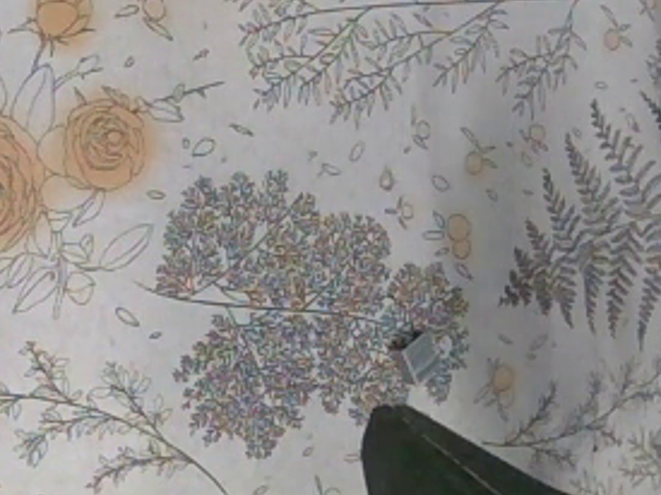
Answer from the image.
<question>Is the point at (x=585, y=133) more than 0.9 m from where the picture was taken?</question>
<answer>no</answer>
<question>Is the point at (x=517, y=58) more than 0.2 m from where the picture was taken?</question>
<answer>yes</answer>
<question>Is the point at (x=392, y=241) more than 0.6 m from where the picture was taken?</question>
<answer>no</answer>
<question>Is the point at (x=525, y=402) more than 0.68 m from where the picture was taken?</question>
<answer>no</answer>
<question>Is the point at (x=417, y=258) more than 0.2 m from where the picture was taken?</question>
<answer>yes</answer>
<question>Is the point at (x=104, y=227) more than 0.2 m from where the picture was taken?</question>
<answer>yes</answer>
